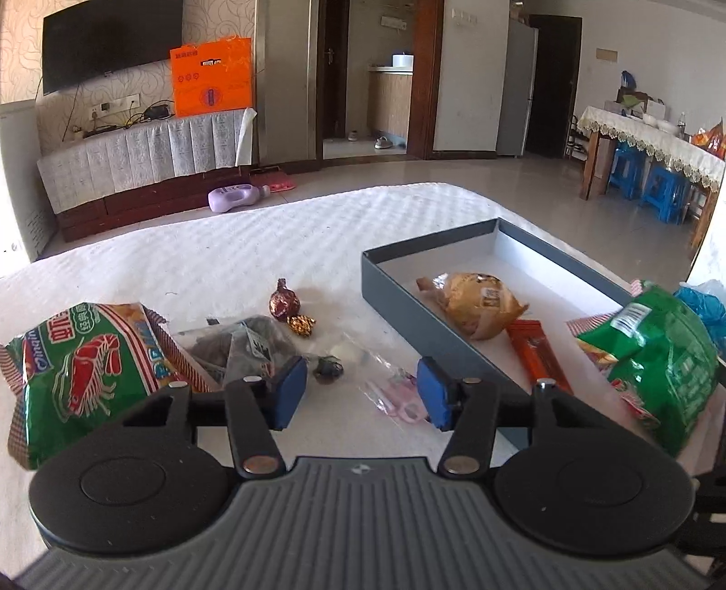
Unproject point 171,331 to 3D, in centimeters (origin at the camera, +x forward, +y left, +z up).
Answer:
(23.8, 15.4, -3.8)

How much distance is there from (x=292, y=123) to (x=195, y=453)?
7.542 feet

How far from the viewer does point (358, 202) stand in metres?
0.469

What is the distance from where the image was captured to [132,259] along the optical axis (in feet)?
1.061

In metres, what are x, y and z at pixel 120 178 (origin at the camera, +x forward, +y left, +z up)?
(1.348, 1.246, 0.543)

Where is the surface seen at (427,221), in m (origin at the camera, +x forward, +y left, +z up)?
(0.426, -0.083, 0.081)

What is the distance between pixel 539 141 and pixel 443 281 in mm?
4461

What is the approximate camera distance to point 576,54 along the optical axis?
2.879 meters

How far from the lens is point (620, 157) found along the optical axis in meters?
2.567

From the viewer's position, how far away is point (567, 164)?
3.383 metres

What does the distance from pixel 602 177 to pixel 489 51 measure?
153.6 cm

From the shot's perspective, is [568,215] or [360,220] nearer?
[360,220]

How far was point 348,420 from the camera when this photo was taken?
0.187m

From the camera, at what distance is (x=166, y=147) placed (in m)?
1.395

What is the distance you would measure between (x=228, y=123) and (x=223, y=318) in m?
1.592

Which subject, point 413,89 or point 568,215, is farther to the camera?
point 413,89

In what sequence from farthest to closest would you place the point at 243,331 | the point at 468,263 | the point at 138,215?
the point at 138,215, the point at 468,263, the point at 243,331

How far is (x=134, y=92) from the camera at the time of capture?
143.5cm

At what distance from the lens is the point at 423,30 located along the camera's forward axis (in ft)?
6.999

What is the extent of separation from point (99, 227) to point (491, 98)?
321.5cm

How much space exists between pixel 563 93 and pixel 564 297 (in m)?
4.523

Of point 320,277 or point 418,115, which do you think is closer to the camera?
point 320,277

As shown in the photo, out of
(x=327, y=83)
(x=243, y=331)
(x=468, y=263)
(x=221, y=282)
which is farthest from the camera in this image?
(x=327, y=83)
